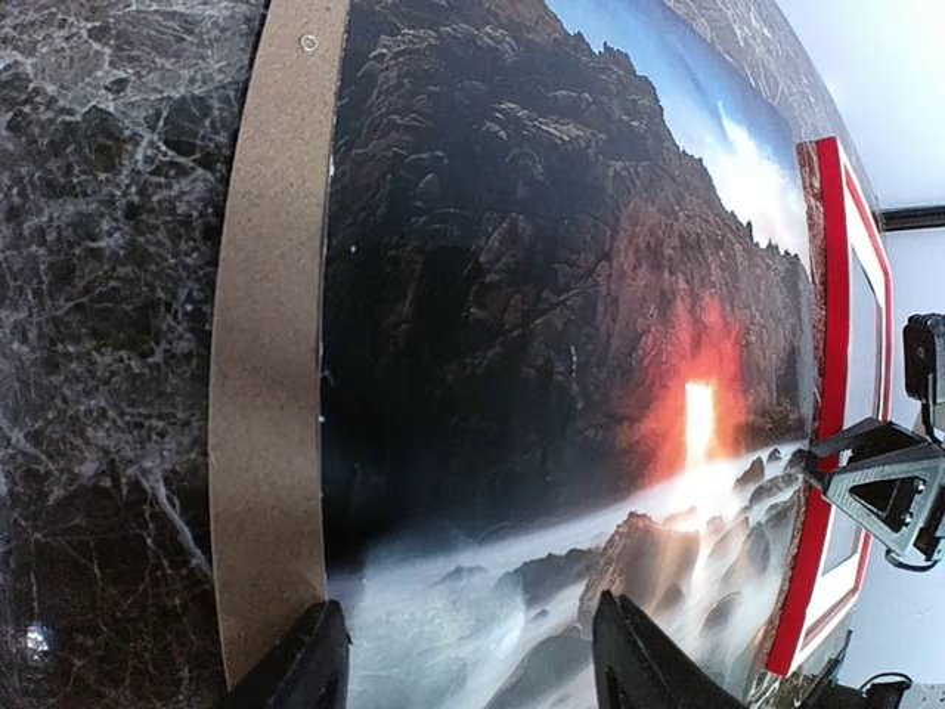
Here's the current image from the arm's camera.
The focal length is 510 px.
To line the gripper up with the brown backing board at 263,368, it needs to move 4.0cm left.
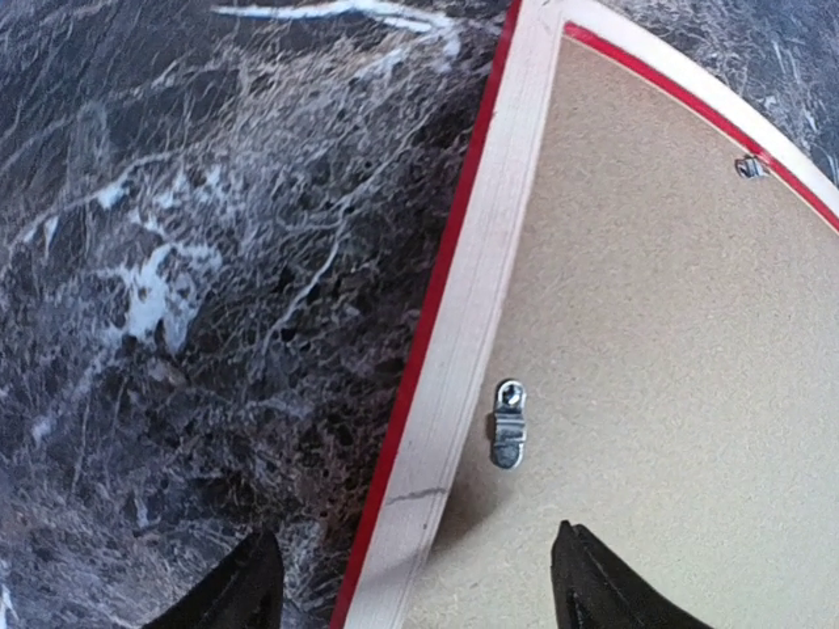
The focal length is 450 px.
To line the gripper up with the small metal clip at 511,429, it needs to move 2.5cm right.
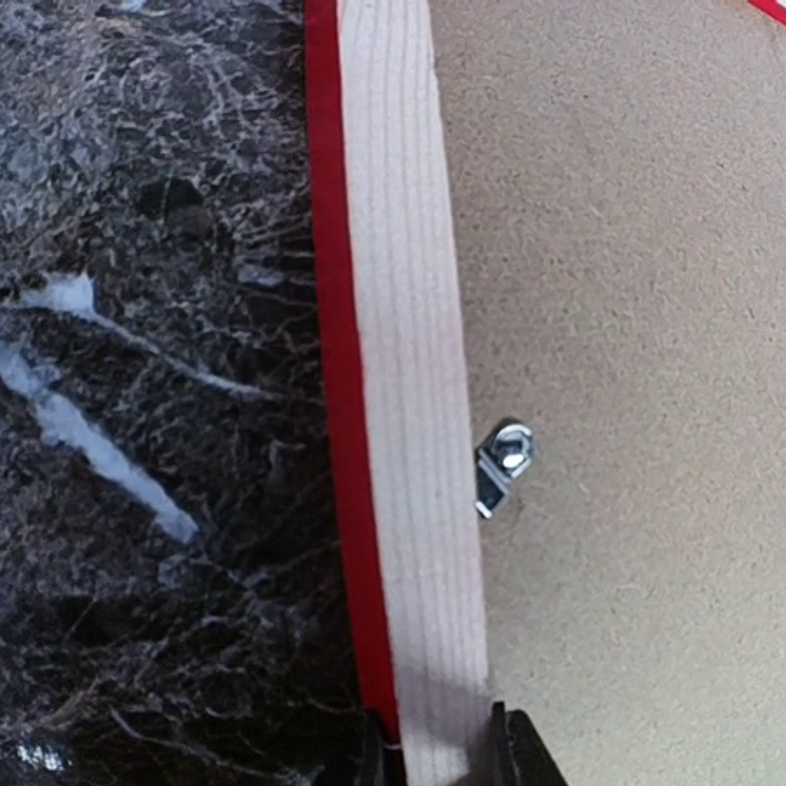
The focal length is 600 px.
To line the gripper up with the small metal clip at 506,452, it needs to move 1.1cm right.
